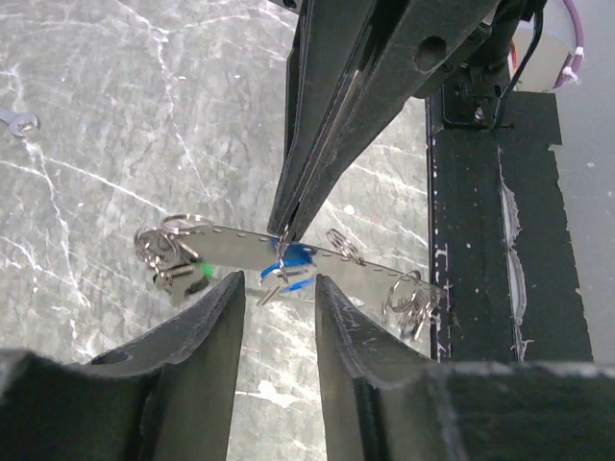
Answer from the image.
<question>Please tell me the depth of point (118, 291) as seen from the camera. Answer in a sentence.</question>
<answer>Point (118, 291) lies at roughly 375 mm from the camera.</answer>
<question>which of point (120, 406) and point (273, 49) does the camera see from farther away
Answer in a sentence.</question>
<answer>When point (120, 406) and point (273, 49) are compared by camera distance, the farther is point (273, 49).</answer>
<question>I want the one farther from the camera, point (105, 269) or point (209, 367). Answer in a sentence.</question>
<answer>Ranking point (105, 269) and point (209, 367) by depth, the farther comes out as point (105, 269).</answer>
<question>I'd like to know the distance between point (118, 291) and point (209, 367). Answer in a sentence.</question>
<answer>In the real scene, point (118, 291) and point (209, 367) are separated by 327 mm, point to point.</answer>
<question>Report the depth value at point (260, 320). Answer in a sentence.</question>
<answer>The estimated depth of point (260, 320) from the camera is 354 mm.</answer>
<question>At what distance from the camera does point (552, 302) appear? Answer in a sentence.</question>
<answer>The range from the camera to point (552, 302) is 341 mm.</answer>
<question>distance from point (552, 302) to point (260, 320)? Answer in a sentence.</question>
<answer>The 3D distance between point (552, 302) and point (260, 320) comes to 241 mm.</answer>
